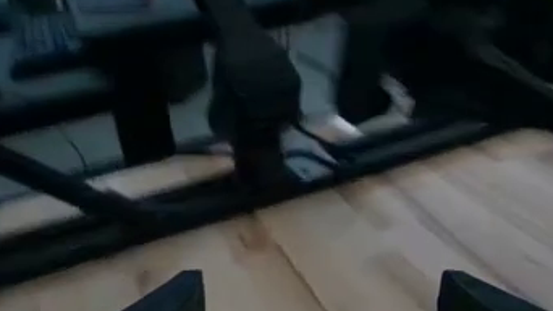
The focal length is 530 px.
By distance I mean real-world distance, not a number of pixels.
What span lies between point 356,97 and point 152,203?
1.138ft

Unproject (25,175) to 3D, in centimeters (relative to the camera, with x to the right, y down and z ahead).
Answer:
(-22.3, 1.8, 46.5)

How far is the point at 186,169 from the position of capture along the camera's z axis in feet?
2.19

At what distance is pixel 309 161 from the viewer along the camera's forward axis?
0.61m

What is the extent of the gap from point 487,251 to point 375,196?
137 millimetres

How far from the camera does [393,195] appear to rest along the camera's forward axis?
1.849ft

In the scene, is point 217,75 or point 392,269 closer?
point 392,269

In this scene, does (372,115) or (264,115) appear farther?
(264,115)

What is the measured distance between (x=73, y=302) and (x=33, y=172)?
0.398 ft

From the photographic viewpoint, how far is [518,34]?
0.996 ft

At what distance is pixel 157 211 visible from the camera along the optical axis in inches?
21.13

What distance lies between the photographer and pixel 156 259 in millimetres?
508

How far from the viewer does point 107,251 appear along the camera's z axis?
52.0 cm

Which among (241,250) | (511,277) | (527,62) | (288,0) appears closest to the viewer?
(527,62)

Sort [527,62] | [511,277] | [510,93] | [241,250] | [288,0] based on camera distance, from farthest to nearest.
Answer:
1. [288,0]
2. [241,250]
3. [511,277]
4. [527,62]
5. [510,93]

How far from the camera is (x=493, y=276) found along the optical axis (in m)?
0.43

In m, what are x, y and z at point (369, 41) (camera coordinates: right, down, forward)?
(0.041, -0.050, 0.239)

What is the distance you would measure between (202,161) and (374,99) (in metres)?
0.45

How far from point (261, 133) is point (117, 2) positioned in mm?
507

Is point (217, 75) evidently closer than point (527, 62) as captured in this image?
No

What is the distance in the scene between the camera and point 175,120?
91.7 cm

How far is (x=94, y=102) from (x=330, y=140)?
403 mm

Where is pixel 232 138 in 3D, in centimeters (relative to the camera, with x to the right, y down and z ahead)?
(-4.6, -1.7, 55.0)
